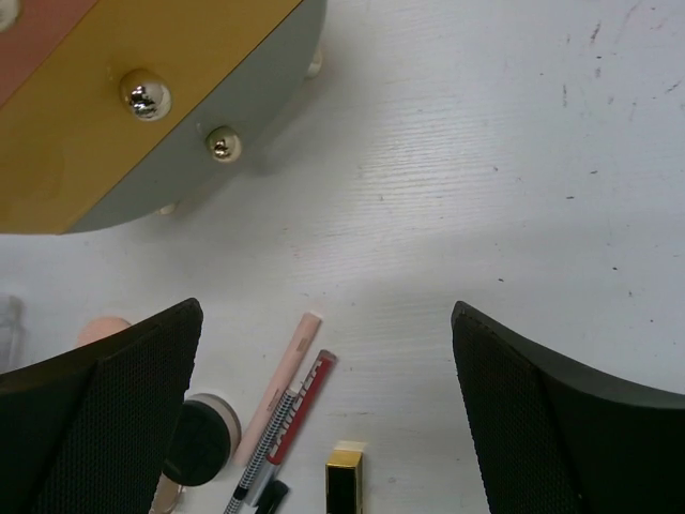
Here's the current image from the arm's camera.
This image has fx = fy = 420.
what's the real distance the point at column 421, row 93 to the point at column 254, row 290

Best guess: 19.2 centimeters.

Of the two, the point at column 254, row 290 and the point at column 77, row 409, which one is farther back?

Farther: the point at column 254, row 290

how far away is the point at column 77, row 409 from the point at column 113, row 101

It comes to 15.7 centimeters.

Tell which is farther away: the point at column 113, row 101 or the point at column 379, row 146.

The point at column 379, row 146.

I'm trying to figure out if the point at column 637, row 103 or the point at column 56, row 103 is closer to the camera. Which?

The point at column 56, row 103, by the look of it.

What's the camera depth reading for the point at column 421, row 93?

I'd estimate 30.0 centimeters.

